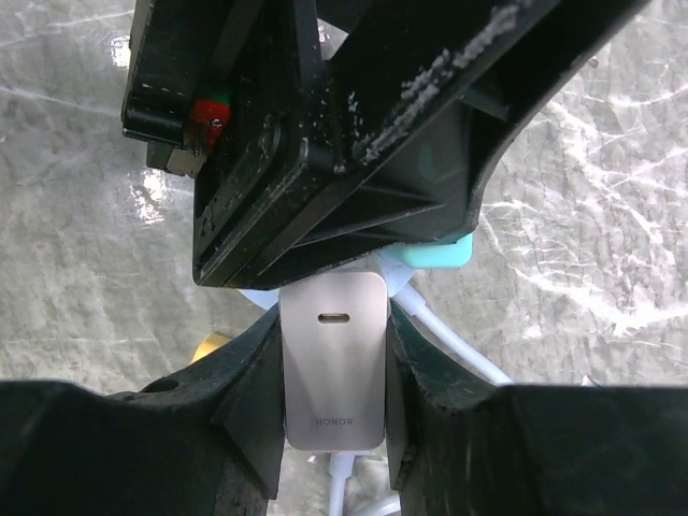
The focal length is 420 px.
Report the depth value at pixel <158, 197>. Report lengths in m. 0.197
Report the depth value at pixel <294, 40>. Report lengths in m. 0.061
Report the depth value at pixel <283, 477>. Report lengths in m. 0.216
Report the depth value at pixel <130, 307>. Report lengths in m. 0.199
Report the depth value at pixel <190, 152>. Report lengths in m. 0.083
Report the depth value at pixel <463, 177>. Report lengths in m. 0.095
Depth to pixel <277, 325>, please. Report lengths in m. 0.118
